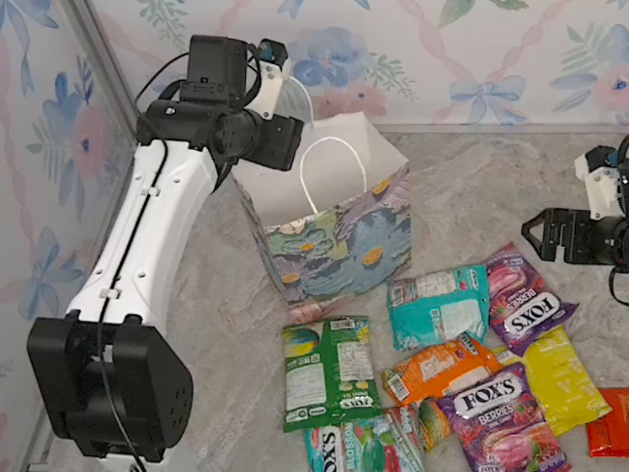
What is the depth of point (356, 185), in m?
0.777
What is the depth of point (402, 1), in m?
1.060
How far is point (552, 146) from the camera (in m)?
1.218
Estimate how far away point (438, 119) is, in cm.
125.8
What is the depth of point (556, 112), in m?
1.251
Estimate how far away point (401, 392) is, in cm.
87.9
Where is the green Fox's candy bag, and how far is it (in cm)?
(375, 464), 81.1 cm
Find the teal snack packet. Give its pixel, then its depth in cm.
(437, 308), 94.6 cm
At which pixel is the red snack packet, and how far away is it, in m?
(621, 433), 0.858 m
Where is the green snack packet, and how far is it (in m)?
(329, 370), 0.886 m
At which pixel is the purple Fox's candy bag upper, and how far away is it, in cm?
(524, 308), 95.7 cm
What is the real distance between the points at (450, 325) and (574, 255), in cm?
24.4
